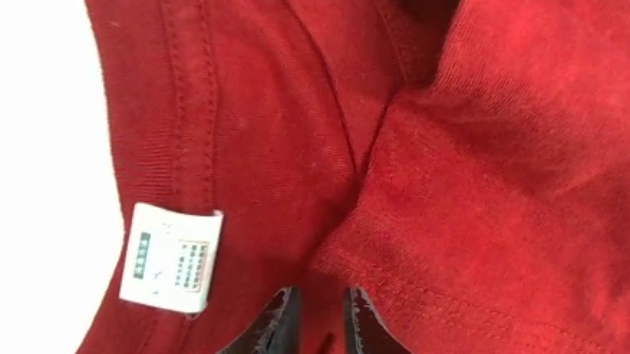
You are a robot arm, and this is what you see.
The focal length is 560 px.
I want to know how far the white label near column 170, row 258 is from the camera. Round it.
Around 14 cm.
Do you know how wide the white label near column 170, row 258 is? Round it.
2 cm wide.
